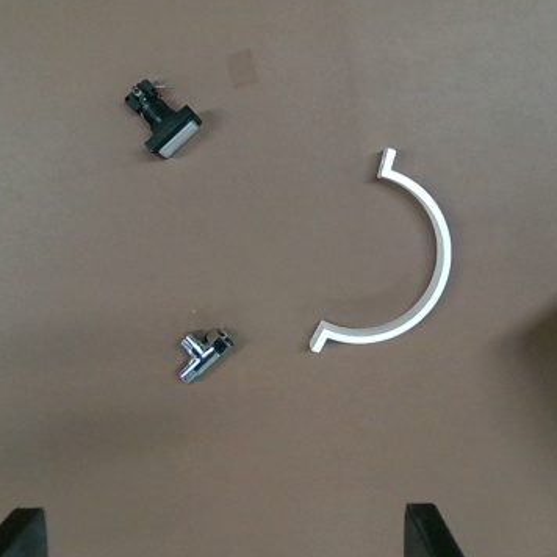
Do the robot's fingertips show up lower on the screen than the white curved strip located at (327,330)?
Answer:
yes
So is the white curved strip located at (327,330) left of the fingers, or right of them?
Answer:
right
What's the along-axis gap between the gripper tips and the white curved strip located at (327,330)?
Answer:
39.5 centimetres
